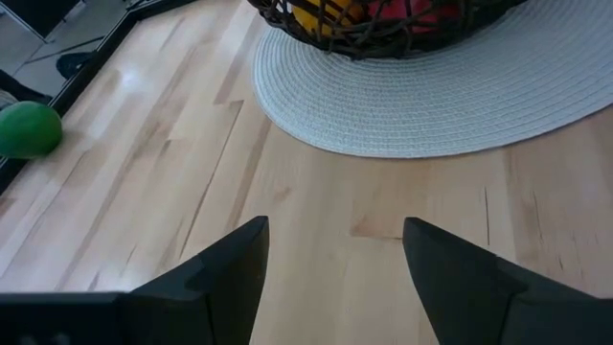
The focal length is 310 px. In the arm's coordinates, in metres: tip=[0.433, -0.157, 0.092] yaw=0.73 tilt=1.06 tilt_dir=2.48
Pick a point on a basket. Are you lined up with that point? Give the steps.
Basket: at (379, 34)
Going straight down, the gripper lands at: (372, 299)
Error right in the image ~ 0.035 m
Error up in the image ~ 0.171 m
Image right, in the arm's axes = (cos(yaw), sin(yaw)) = (cos(0.73), sin(0.73)) = (0.745, 0.667)
Image up, in the arm's axes = (-sin(yaw), cos(yaw)) = (-0.667, 0.745)
Move = error right * image right + error up * image up = 0.035 * (0.745, 0.667) + 0.171 * (-0.667, 0.745) = (-0.088, 0.151) m
Goal = tip + move = (0.433, -0.157) + (-0.088, 0.151) = (0.345, -0.006) m
Distance to move = sqrt((-0.088)**2 + 0.151**2) = 0.175 m
Lined up (within 0.02 m)? 0.175 >= 0.02, so no
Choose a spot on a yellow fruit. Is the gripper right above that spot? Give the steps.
Yellow fruit: at (307, 19)
Going straight down, the gripper lands at: (372, 299)
Error right in the image ~ -0.016 m
Error up in the image ~ 0.197 m
Image right, in the arm's axes = (cos(yaw), sin(yaw)) = (cos(0.73), sin(0.73)) = (0.745, 0.667)
Image up, in the arm's axes = (-sin(yaw), cos(yaw)) = (-0.667, 0.745)
Move = error right * image right + error up * image up = -0.016 * (0.745, 0.667) + 0.197 * (-0.667, 0.745) = (-0.143, 0.136) m
Goal = tip + move = (0.433, -0.157) + (-0.143, 0.136) = (0.290, -0.021) m
Distance to move = sqrt((-0.143)**2 + 0.136**2) = 0.197 m
Lined up (within 0.02 m)? 0.197 >= 0.02, so no
